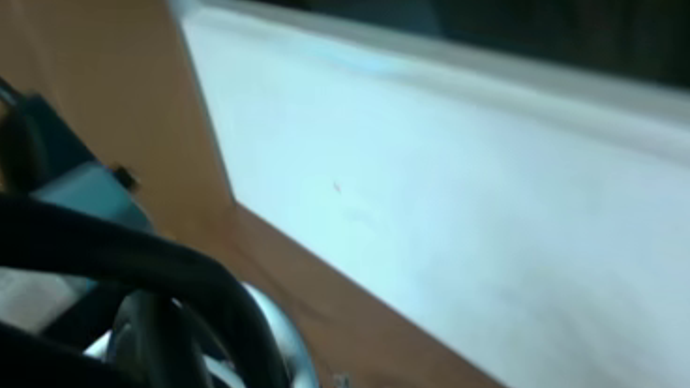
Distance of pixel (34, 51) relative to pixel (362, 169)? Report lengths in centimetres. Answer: ~50.9 cm
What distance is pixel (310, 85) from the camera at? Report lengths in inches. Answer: I'd say 30.0 in.
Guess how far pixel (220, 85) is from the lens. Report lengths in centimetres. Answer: It's about 97.5 cm away.
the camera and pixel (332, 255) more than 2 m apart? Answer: No.
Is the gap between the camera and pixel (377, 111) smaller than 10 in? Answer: No.
